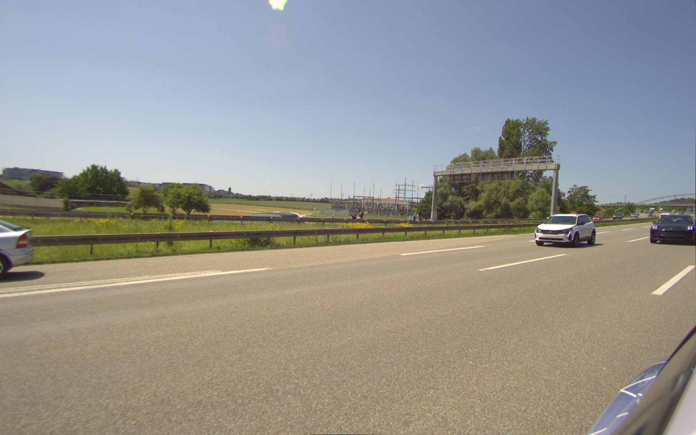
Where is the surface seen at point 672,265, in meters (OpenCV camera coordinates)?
(10.12, 1.53, 11.04)

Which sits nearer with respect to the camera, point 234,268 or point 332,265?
point 234,268

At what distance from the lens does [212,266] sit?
33.4 ft

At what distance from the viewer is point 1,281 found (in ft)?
26.4

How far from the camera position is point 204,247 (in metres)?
14.9

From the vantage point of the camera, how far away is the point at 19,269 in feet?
26.7

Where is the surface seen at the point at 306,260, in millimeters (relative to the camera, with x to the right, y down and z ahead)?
(-1232, 1488, 11902)

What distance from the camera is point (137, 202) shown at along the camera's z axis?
6482 centimetres

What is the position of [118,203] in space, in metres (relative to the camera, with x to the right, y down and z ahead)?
(-48.69, -1.99, 77.91)

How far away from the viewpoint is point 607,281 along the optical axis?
812 centimetres

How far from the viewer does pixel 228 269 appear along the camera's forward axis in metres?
9.91

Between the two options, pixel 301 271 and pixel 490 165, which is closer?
pixel 301 271

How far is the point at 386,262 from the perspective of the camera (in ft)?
38.0

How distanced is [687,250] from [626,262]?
6983 mm

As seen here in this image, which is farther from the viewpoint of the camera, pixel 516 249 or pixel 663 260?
pixel 516 249

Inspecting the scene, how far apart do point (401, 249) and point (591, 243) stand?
38.3 feet

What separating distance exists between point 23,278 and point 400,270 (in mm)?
8932

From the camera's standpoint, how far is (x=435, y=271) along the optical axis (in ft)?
31.2

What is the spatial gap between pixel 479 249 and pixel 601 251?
4.92 m

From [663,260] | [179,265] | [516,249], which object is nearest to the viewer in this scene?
[179,265]

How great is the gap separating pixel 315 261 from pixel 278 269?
1.92 m

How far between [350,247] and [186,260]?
7115 mm

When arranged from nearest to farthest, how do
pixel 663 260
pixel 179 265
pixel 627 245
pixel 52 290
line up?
pixel 52 290 → pixel 179 265 → pixel 663 260 → pixel 627 245
